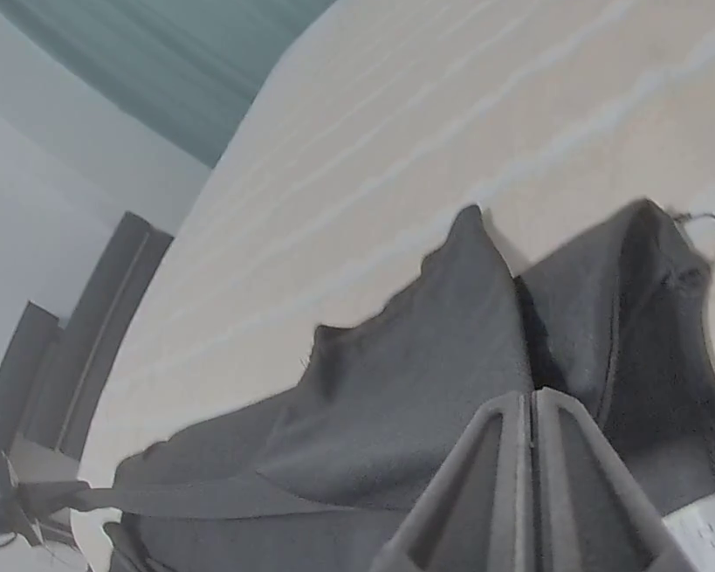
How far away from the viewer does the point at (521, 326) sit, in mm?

154 mm

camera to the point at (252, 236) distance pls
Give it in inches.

22 in

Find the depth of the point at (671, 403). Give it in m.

0.11 m

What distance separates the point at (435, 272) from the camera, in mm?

214 mm

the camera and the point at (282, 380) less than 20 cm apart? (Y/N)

N

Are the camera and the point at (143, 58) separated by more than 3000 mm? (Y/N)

N

